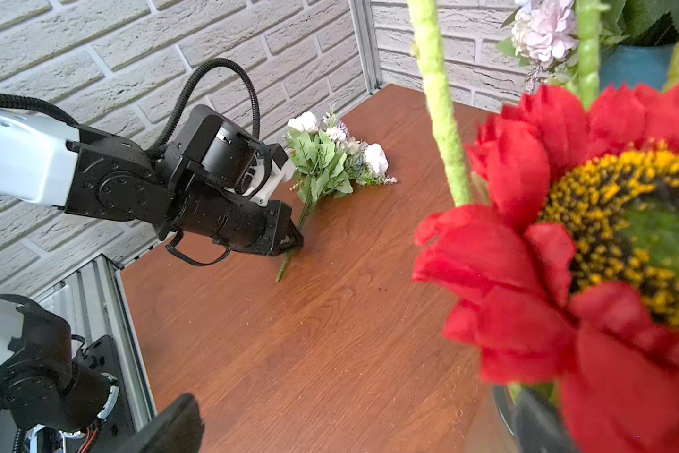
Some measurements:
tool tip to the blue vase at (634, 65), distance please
33.5 centimeters
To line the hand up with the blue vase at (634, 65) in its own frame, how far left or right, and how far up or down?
right 23.4 centimeters / up 8.1 centimeters
